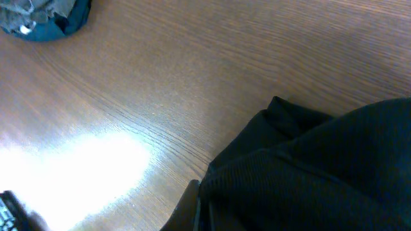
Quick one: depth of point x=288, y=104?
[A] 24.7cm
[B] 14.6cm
[A]
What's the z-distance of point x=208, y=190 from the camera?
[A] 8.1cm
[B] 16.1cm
[A]
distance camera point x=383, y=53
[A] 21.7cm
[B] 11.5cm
[A]
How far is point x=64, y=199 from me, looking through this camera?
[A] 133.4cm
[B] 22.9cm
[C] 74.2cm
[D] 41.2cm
[D]
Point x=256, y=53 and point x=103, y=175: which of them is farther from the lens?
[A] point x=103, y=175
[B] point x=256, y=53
[A]
